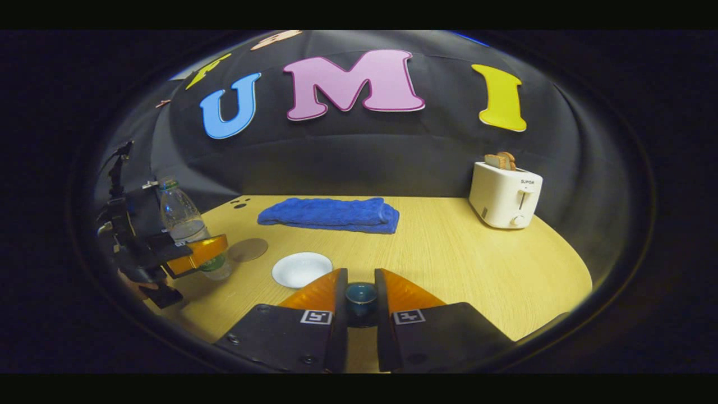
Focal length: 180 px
> Which of the folded blue towel at (331, 213) and the dark teacup lid at (361, 297) is at the greater distance from the camera?
The folded blue towel
> Which has the larger distance to the camera, the white toaster at (504, 193) or the spot at pixel (219, 278)?
The white toaster at (504, 193)
> Give me the direct distance from the spot at pixel (458, 283) to the white toaster at (504, 193).
~23.5 cm
> What is the Euclidean distance between the wooden table at (477, 269) and the folded blue towel at (331, 213)?
~34.8 cm
> What's the range from the camera to the round brown coaster at (247, 249)?
~33.0 cm
> How far off is the wooden table at (477, 269) from whoever took this picture?
~23.7 cm
